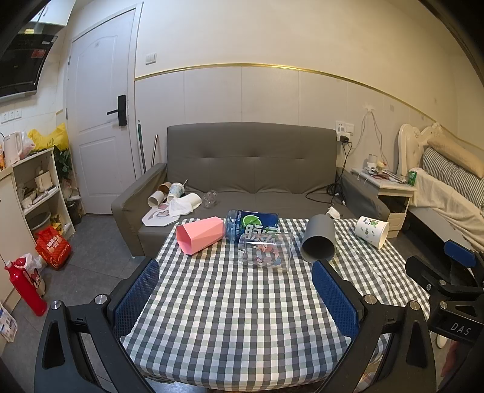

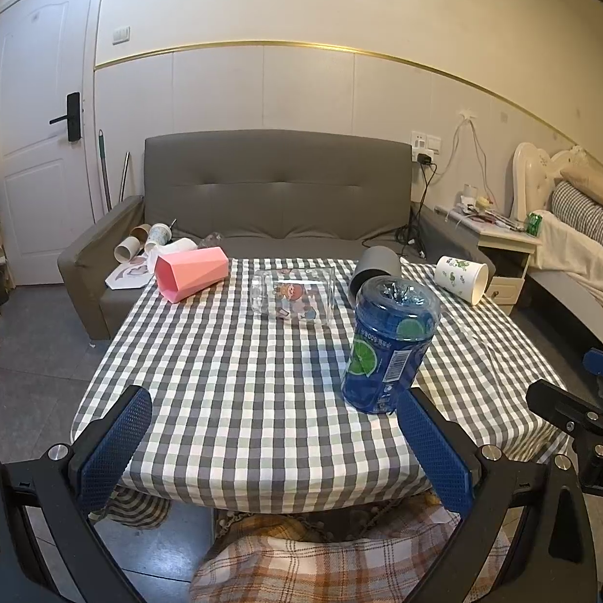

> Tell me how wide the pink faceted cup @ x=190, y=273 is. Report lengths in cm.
5.9
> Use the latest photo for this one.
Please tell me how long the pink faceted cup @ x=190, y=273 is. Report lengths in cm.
10.6
